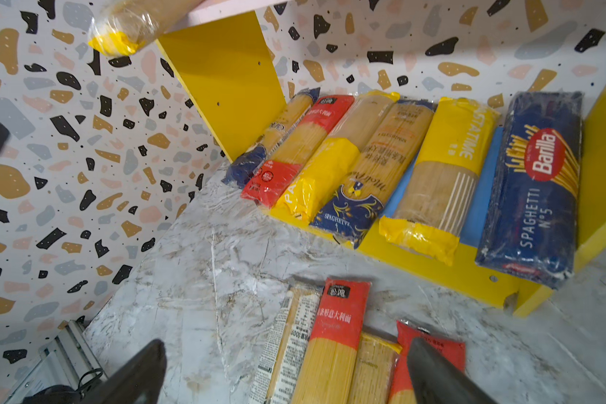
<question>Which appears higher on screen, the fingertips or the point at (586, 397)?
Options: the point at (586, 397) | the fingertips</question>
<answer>the fingertips</answer>
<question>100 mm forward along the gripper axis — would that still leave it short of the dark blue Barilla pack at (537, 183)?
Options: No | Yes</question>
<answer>Yes</answer>
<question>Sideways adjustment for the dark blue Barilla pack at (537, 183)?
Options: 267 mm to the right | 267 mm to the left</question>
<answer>267 mm to the right</answer>
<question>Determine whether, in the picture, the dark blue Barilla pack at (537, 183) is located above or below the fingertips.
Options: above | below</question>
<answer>above</answer>
